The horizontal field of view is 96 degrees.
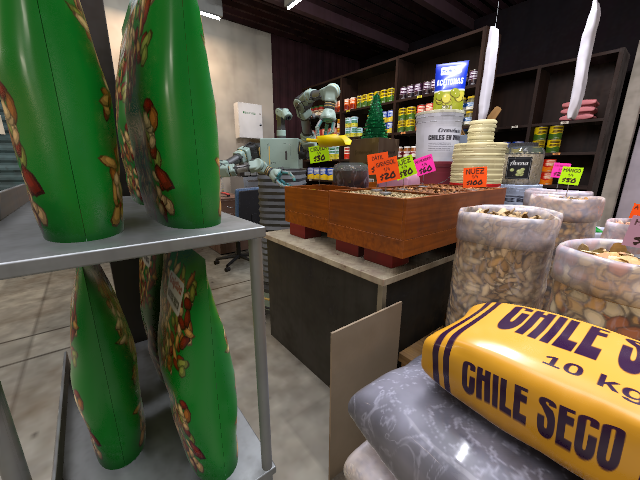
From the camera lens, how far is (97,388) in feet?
1.158

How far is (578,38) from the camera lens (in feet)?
9.935

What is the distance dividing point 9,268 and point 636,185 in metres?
4.164

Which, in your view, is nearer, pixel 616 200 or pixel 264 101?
pixel 616 200

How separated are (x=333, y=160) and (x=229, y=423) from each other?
13.704 feet

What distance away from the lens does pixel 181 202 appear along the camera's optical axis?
285mm

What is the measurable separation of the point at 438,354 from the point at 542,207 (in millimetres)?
1088

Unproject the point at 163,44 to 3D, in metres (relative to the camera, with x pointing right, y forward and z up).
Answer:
(-0.136, 0.251, 0.169)

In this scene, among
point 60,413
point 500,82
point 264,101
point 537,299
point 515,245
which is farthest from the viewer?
point 264,101

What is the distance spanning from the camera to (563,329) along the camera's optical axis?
61.0 cm

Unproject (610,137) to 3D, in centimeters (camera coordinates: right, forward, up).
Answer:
(296.5, 295.6, 104.6)

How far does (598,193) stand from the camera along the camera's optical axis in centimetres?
308.9

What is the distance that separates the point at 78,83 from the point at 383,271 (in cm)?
106.5

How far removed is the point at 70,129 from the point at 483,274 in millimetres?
1045

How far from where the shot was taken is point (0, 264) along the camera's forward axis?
0.626 feet

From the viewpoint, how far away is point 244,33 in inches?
156.06

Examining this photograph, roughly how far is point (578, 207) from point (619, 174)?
240.7cm

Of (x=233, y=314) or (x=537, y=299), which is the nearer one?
(x=537, y=299)

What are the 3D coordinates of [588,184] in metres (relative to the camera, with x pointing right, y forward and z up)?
(2.532, 2.732, 0.523)

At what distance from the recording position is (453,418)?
0.614m

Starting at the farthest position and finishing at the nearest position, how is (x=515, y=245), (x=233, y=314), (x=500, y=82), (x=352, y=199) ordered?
1. (x=500, y=82)
2. (x=233, y=314)
3. (x=352, y=199)
4. (x=515, y=245)

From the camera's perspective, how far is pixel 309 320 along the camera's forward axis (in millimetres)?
1569

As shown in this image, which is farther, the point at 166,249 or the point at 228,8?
the point at 228,8
